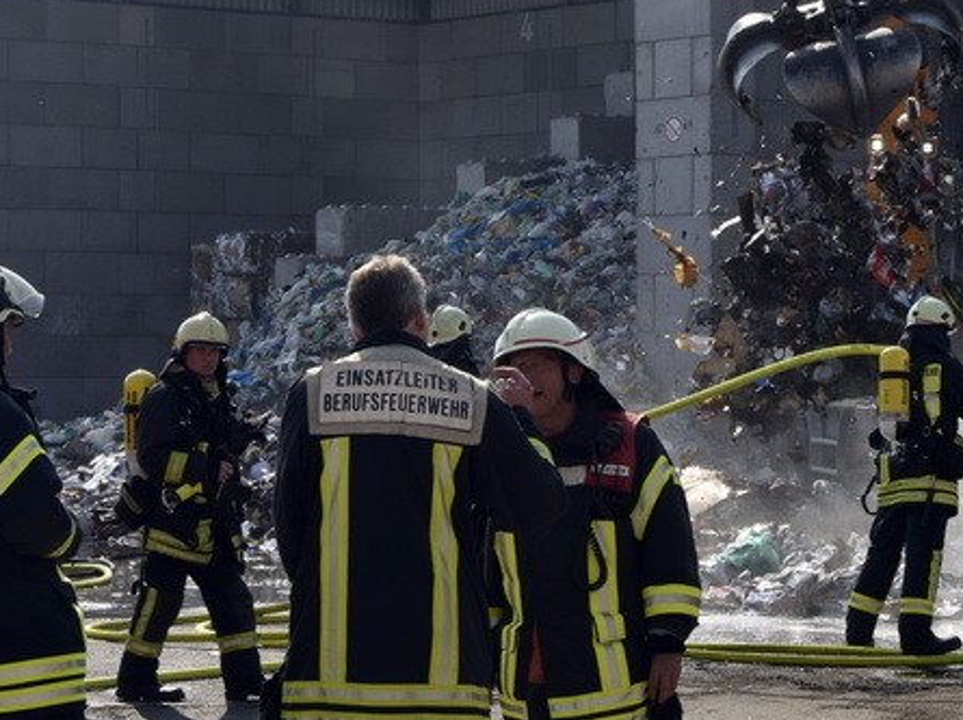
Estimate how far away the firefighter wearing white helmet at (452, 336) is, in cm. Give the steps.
Edges: (449, 304), (462, 371)
Real size ~ 34.1 cm
Apparent size = sqrt((462 - 449)**2 + (371 - 304)**2) = 68 px
Focal length ~ 2360 px
Depth = focal length * real size / apparent size = 2360 * 34.1 / 68 = 1183.5 cm
